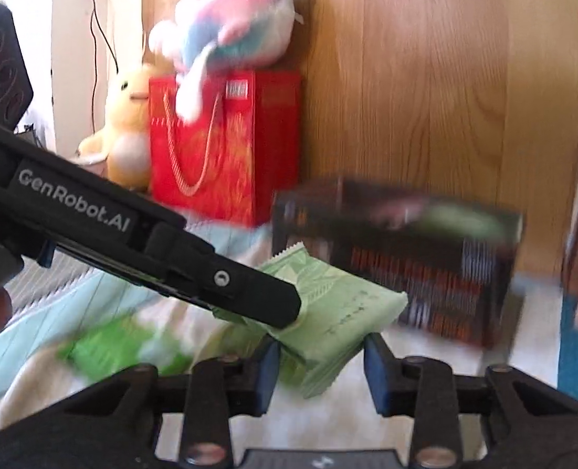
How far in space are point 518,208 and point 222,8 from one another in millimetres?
429

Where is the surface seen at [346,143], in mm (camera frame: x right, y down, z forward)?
(77, -125, 519)

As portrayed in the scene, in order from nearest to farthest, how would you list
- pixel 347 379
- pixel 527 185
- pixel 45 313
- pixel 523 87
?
pixel 347 379 → pixel 45 313 → pixel 523 87 → pixel 527 185

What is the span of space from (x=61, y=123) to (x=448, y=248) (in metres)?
0.85

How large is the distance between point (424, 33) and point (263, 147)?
244 mm

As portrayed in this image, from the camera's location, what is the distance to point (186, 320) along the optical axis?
0.30 metres

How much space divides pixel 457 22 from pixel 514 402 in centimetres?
43.7

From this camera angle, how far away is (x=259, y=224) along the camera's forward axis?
514mm

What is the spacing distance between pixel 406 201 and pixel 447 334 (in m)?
0.17

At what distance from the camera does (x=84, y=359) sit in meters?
0.23

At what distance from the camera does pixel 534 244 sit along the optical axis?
40.3cm

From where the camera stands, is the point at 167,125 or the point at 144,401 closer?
the point at 144,401

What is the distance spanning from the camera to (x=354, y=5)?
1.451ft

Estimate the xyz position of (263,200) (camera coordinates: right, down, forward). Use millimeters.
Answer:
(-33, -44, 511)

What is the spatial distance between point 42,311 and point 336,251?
27.2 cm

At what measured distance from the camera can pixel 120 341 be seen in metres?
0.24

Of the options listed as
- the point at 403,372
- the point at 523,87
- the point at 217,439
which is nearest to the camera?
the point at 217,439

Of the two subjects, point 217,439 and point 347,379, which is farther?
point 347,379

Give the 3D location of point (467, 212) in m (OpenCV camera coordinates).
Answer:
(0.177, -0.023, 0.361)

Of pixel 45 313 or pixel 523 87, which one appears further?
pixel 523 87

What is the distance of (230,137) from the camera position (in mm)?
489

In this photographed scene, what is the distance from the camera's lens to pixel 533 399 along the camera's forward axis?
6.8cm

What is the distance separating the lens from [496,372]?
81 mm
